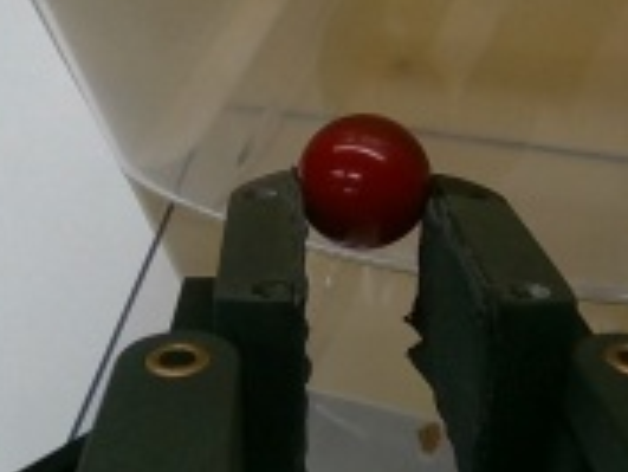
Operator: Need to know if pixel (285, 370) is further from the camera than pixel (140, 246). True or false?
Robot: false
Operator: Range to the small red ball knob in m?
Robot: 0.099
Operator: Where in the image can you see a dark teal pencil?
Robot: not in frame
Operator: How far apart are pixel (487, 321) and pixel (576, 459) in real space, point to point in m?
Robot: 0.015
